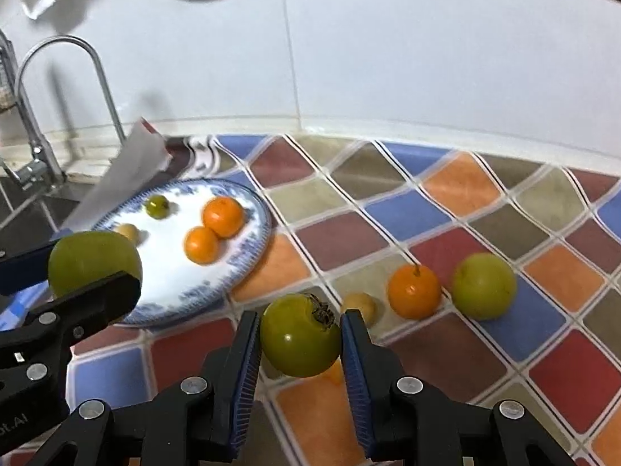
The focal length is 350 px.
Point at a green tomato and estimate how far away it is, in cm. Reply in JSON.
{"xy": [300, 335], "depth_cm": 10.2}
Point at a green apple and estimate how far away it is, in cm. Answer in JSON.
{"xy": [484, 287], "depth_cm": 21.0}
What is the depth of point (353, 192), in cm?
38.0
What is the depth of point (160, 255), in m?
0.329
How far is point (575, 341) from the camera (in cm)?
19.4
